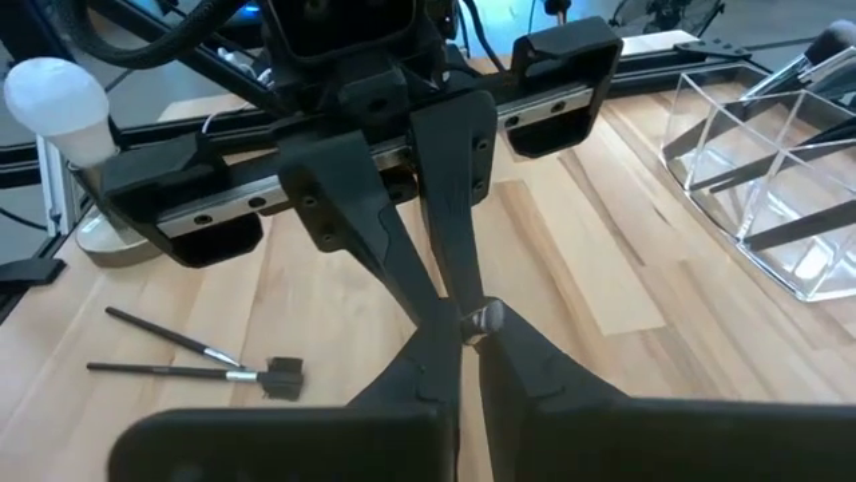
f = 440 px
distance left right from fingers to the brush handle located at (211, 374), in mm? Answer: left: 144 mm
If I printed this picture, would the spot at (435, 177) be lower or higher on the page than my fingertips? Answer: higher
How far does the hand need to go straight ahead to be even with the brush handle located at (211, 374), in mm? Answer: 129 mm
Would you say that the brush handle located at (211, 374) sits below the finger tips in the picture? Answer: yes
